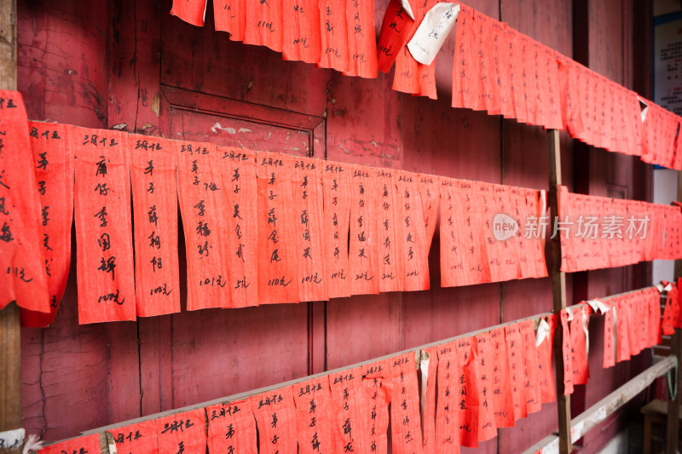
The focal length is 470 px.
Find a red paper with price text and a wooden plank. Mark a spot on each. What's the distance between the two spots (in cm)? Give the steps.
Red paper with price text: pixel (53, 210), depth ≈ 65.7 cm
Wooden plank: pixel (604, 406), depth ≈ 163.4 cm
Gap across the image ≈ 147.1 cm
Depth gap = 163.4 - 65.7 = 97.7 cm
Straight-line distance = √(gap across the image² + depth gap²) = √(147.1² + 97.7²) = 176.6 cm
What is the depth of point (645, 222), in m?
1.783
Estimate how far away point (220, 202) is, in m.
0.782
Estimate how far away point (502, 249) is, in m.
1.214
